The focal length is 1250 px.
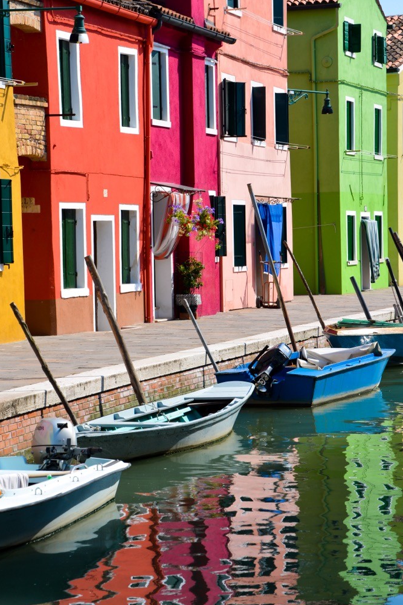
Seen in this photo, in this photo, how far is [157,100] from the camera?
81.0 feet

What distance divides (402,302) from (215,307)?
4183 millimetres

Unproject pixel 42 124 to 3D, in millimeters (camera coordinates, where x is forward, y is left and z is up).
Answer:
(20441, 2602, 2919)

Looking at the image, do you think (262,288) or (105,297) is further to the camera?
(262,288)

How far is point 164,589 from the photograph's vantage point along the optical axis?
327 inches

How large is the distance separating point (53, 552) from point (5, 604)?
1324mm

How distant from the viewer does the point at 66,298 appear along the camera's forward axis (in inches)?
817

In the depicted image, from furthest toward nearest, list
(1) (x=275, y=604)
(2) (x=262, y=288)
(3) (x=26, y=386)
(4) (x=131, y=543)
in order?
(2) (x=262, y=288)
(3) (x=26, y=386)
(4) (x=131, y=543)
(1) (x=275, y=604)

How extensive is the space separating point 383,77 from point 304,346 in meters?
19.2

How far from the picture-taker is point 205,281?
26044mm

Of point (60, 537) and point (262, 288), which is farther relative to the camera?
point (262, 288)

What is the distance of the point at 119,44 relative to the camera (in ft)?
74.9

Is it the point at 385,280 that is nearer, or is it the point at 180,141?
the point at 180,141

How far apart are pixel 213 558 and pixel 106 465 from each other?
1670mm

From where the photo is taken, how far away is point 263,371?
16937 millimetres

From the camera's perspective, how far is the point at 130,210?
76.6ft

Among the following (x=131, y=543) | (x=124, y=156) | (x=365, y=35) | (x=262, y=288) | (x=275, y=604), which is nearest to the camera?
(x=275, y=604)

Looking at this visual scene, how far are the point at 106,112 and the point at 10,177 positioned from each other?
11.6ft

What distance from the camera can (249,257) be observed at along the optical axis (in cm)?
2876

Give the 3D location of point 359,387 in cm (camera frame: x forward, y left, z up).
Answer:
(1885, -238, -127)

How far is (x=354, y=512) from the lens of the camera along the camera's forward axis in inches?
417

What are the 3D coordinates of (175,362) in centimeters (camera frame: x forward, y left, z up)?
(1618, 34, -78)

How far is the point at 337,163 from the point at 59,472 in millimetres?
25461
